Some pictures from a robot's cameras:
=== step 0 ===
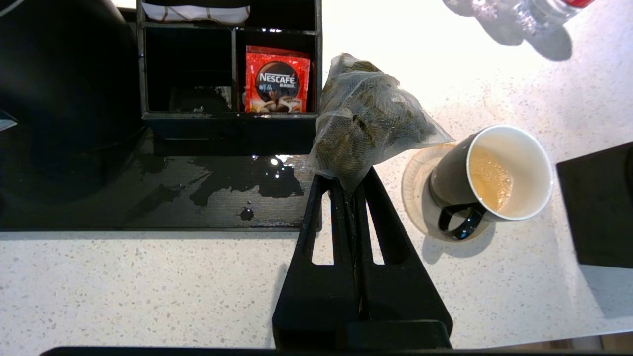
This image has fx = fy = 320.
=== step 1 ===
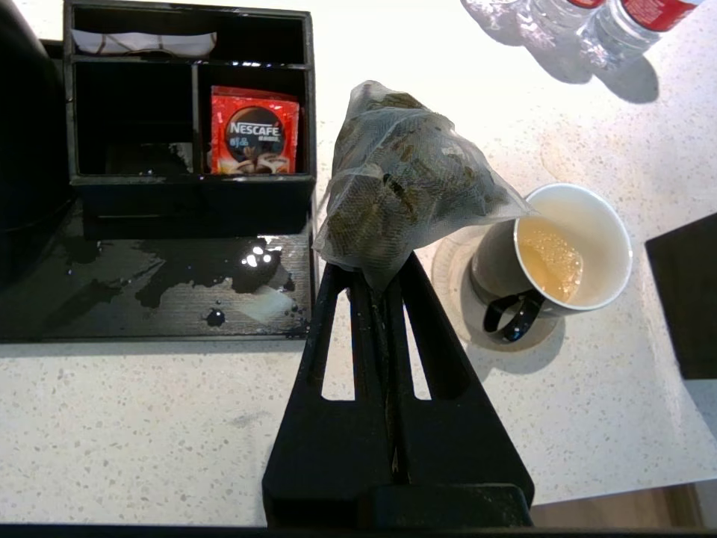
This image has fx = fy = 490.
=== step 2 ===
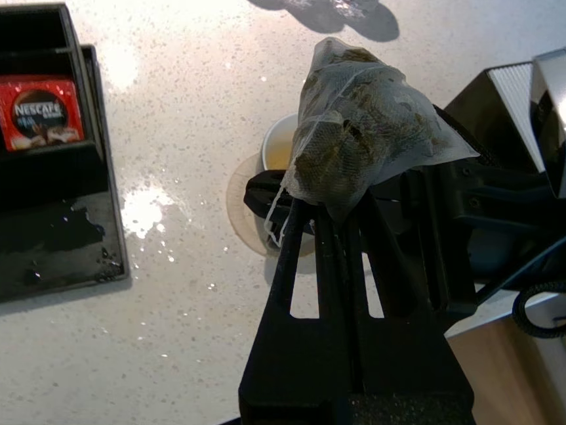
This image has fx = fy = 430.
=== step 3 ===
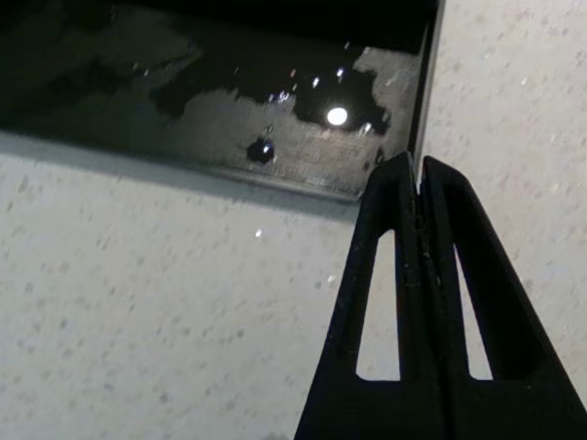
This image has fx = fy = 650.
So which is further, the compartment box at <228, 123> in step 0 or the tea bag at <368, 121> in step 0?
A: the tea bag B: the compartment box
B: the compartment box

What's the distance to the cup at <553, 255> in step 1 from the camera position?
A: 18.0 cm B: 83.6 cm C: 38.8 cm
C: 38.8 cm

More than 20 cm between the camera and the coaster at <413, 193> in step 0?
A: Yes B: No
A: Yes

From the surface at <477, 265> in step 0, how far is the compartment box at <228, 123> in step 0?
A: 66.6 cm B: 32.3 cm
B: 32.3 cm

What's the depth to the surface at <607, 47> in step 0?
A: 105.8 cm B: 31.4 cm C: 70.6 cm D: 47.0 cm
D: 47.0 cm

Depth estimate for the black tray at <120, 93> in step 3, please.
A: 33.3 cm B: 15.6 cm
A: 33.3 cm

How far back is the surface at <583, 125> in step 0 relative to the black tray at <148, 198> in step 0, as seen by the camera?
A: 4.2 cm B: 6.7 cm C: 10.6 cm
C: 10.6 cm

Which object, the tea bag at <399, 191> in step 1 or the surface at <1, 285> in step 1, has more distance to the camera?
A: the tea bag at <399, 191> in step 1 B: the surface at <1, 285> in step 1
B: the surface at <1, 285> in step 1

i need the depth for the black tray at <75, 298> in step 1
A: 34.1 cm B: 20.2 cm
A: 34.1 cm

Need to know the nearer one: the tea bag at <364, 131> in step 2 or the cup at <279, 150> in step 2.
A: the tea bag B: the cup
A: the tea bag

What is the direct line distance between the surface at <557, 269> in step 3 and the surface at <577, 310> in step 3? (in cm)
2.4 cm.

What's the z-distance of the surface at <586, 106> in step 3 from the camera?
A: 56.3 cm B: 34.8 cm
B: 34.8 cm

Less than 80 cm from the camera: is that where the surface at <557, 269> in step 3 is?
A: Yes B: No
A: Yes

